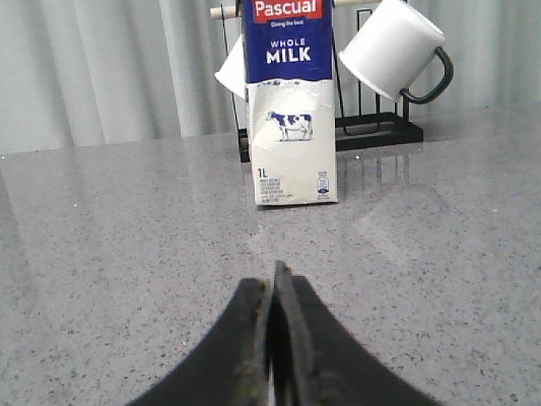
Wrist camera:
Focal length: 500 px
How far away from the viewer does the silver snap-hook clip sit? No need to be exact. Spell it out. no silver snap-hook clip in this image
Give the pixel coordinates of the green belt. not visible
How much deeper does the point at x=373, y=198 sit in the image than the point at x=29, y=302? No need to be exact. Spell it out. twelve centimetres
